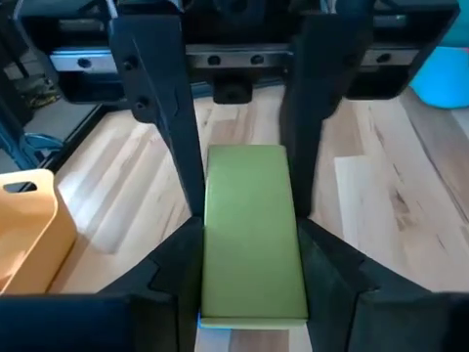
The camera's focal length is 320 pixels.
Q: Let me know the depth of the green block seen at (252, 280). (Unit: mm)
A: 88 millimetres
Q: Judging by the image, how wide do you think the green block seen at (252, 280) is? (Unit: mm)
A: 27 millimetres
